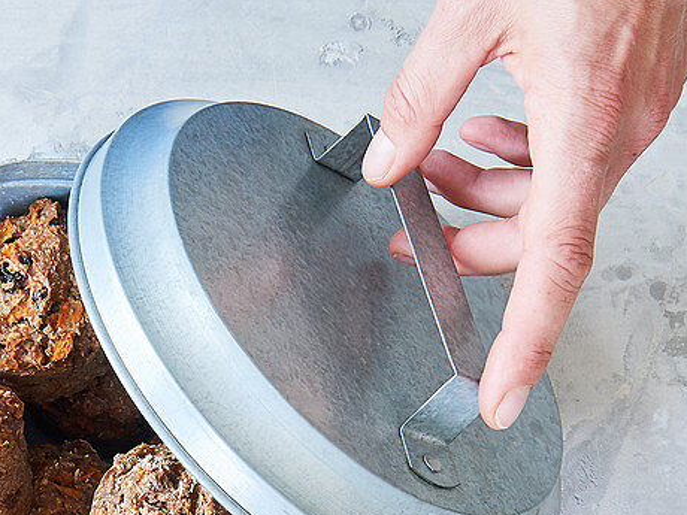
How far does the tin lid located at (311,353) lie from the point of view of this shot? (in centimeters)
51.0 centimeters
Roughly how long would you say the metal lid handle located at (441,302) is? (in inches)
4.4 inches
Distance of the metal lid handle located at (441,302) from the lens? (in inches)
19.6 inches
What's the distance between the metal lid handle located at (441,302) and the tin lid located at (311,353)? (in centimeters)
4.1 centimeters
